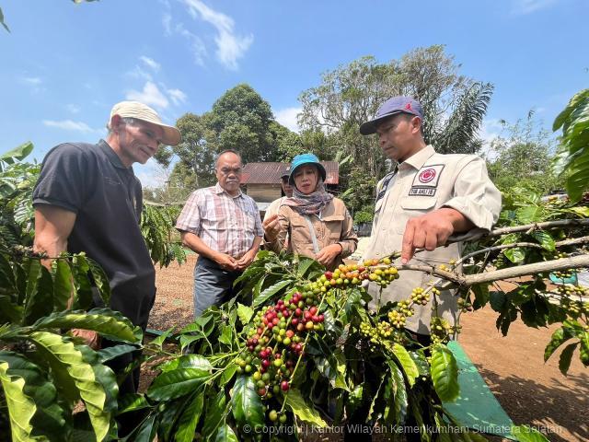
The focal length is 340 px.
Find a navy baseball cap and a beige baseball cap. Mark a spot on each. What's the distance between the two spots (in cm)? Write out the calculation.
Navy baseball cap: at (392, 110), depth ≈ 135.9 cm
Beige baseball cap: at (146, 117), depth ≈ 137.8 cm
Offset across the image ≈ 99.1 cm
Depth offset = 137.8 - 135.9 = 1.9 cm
Distance = sqrt(offset across the image^2 + depth offset^2) = sqrt(99.1^2 + 1.9^2) = 99.1 cm
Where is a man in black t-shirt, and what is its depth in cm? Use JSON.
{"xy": [105, 212], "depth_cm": 123.6}
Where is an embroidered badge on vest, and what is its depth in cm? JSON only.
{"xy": [426, 180], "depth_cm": 125.3}
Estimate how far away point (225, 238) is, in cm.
183.6
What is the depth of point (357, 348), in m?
0.983
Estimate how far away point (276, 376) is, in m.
0.753
